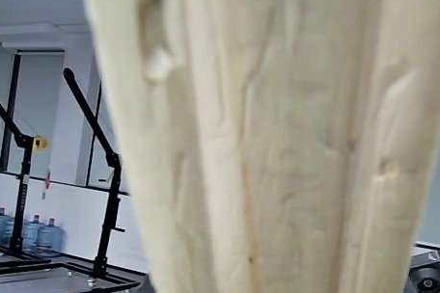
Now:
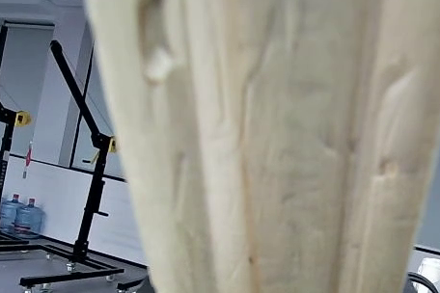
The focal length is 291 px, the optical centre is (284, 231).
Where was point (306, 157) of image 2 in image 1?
moved
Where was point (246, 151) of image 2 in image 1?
moved
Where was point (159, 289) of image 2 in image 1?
on the gripper
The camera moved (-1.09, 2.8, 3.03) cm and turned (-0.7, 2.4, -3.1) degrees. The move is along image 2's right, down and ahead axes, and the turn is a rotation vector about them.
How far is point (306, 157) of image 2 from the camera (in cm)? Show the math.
Same point in image 1: it moved, so can't triangulate
Depth ≈ 4.4 cm
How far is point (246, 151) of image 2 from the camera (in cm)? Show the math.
Same point in image 1: it moved, so can't triangulate
Depth ≈ 4.3 cm
